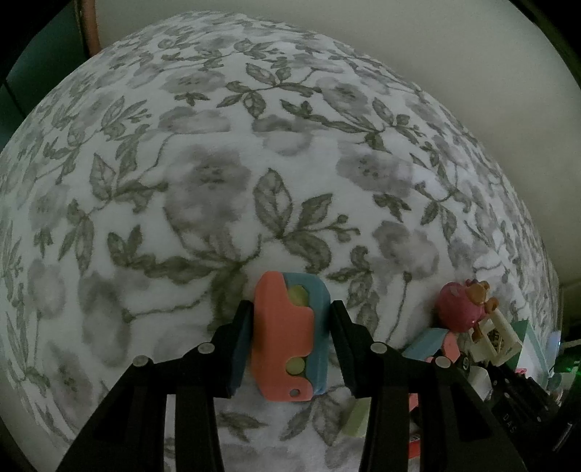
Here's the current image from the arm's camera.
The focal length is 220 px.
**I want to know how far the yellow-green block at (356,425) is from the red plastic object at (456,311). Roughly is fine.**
about 103 millimetres

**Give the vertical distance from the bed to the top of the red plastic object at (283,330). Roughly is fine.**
about 26 millimetres

